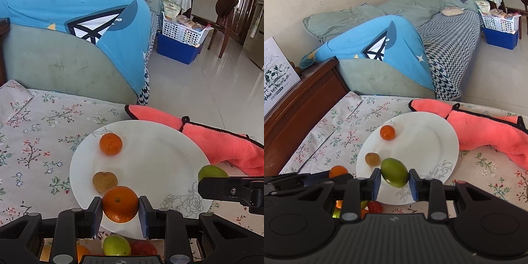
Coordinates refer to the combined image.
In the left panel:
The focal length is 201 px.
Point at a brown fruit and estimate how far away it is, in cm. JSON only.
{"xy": [104, 181], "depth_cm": 24.2}
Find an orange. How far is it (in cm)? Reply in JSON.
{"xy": [120, 204], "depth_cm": 14.1}
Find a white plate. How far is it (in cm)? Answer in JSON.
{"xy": [156, 156], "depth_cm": 30.9}
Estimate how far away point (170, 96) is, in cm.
114.5
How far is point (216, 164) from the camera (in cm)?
33.2
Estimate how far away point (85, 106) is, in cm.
39.6
